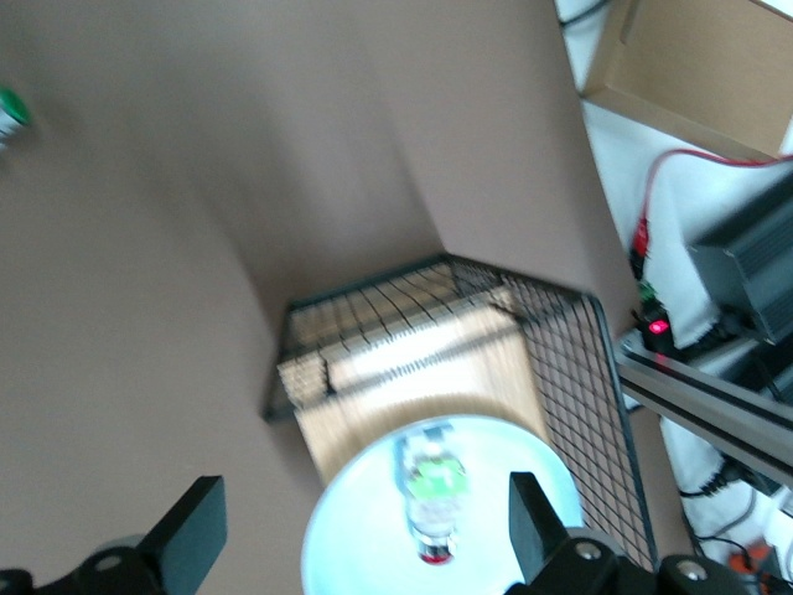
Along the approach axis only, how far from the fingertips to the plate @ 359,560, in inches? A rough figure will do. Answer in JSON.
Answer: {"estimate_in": 5}
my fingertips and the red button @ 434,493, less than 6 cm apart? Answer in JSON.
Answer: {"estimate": false}
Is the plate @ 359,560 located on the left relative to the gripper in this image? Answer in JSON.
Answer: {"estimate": true}
